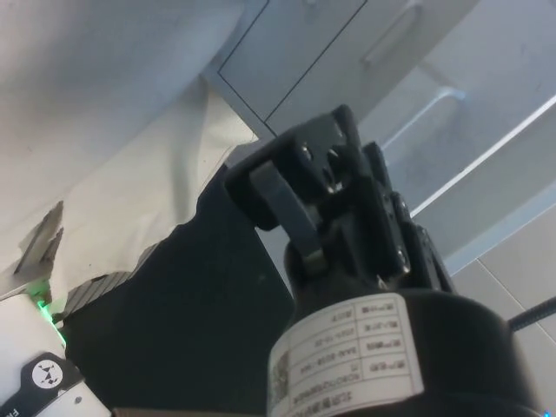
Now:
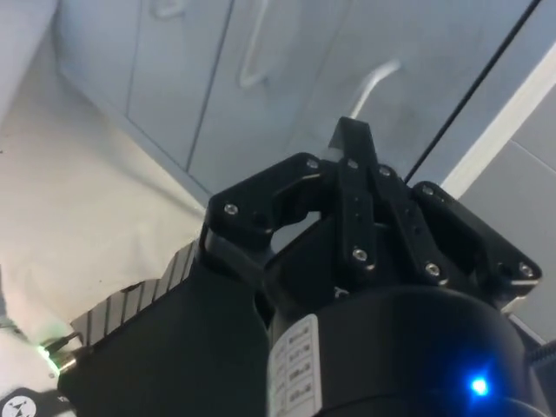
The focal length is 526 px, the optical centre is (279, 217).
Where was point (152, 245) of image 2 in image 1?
[140, 238]
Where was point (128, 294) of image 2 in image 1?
[93, 283]
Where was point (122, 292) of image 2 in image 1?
[91, 281]
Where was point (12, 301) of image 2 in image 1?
[56, 266]
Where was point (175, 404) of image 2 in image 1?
[119, 398]
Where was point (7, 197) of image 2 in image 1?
[105, 169]
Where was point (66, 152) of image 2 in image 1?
[157, 139]
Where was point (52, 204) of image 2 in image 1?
[120, 183]
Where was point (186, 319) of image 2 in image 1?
[129, 317]
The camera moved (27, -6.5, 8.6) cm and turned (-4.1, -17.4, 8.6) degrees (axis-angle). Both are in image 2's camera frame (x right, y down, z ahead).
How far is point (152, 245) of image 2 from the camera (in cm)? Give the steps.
Same point in image 1: (140, 238)
Lens distortion: small
Without the rotation = (140, 238) rotated by (4.1, 17.4, -8.6) degrees = (304, 208)
Disparity in x = 304 − 152 = 152 px
Pixels from centre = 304 − 279 = 25 px
Depth = (focal length × move right − pixels from centre × move ahead) / disparity = (526 × 27 − 25 × 8.6) / 152 = (14202 − 215) / 152 = 13987 / 152 = 92.0 cm
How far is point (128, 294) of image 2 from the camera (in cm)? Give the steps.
Same point in image 1: (93, 283)
Lens distortion: small
Without the rotation = (93, 283) rotated by (4.1, 17.4, -8.6) degrees = (268, 256)
Disparity in x = 268 − 128 = 140 px
Pixels from centre = 268 − 279 = -11 px
Depth = (focal length × move right − pixels from centre × move ahead) / disparity = (526 × 27 − (-11) × 8.6) / 140 = (14202 − (-94.6)) / 140 = 14296.6 / 140 = 102.1 cm
